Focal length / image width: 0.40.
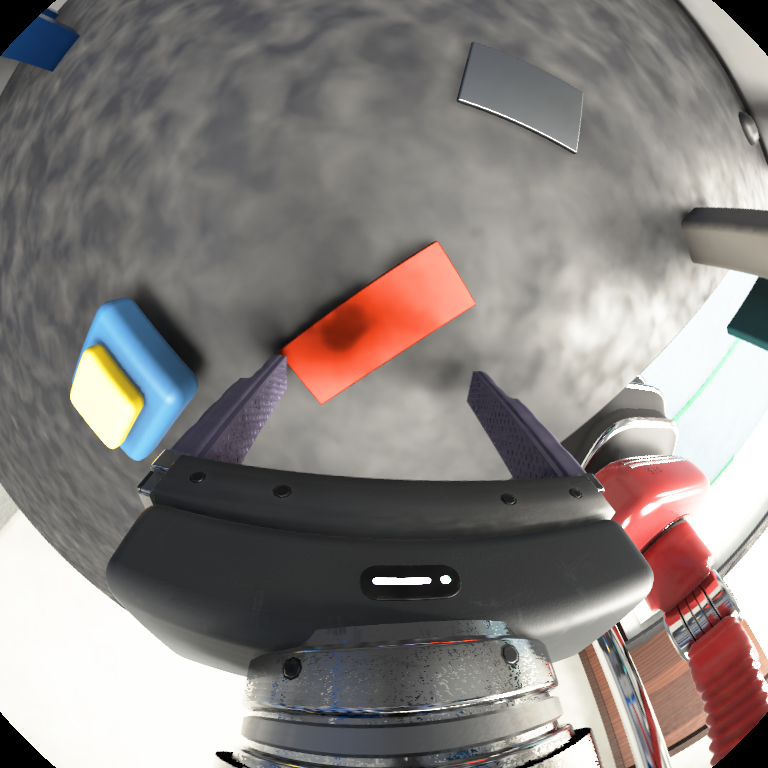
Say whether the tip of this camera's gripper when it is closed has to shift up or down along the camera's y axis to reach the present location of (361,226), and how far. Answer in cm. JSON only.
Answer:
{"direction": "up", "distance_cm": 10.1}

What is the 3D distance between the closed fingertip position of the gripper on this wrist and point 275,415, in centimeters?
9.3

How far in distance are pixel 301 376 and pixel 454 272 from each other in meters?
0.12

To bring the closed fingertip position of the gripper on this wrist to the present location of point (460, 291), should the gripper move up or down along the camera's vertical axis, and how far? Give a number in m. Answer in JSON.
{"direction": "up", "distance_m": 0.057}

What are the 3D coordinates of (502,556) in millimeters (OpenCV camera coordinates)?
(25, 37, 54)

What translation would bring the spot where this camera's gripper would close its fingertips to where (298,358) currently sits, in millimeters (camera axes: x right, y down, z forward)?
(-56, -14, -5)

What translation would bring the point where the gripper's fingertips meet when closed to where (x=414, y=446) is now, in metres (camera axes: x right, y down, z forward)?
(0.028, 0.055, 0.040)

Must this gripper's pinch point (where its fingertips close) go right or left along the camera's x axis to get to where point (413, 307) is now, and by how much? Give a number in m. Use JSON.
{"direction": "right", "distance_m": 0.022}

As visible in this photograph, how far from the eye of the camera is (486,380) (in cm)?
19.1

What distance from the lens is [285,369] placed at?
0.20 meters

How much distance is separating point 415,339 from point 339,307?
0.178 feet

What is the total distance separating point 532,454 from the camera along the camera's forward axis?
12.1cm

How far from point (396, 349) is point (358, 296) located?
0.142 feet

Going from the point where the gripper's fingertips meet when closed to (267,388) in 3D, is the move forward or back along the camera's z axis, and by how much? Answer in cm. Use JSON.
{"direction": "back", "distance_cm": 4.8}

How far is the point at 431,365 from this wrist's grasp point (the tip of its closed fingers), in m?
0.04

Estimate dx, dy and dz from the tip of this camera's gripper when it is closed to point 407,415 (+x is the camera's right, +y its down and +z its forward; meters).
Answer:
(0.021, 0.028, 0.028)

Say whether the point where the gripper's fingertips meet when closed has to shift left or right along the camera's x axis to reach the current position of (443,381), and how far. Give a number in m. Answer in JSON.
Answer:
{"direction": "right", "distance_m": 0.048}

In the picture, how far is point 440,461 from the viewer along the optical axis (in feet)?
0.84

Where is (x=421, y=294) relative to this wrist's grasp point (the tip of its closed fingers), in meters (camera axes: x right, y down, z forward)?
(0.027, -0.054, -0.019)

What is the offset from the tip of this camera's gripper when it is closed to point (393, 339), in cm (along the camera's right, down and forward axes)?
(0.9, -2.6, -0.8)
